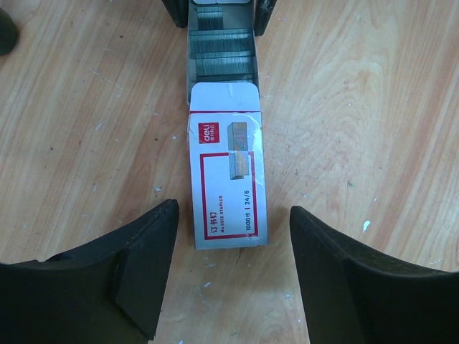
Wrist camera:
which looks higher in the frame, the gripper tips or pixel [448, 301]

In the frame, the gripper tips appear higher than pixel [448, 301].

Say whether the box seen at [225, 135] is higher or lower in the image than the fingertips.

The box seen at [225, 135] is higher in the image.

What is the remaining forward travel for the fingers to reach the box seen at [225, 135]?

The box seen at [225, 135] is 0.9 inches ahead.

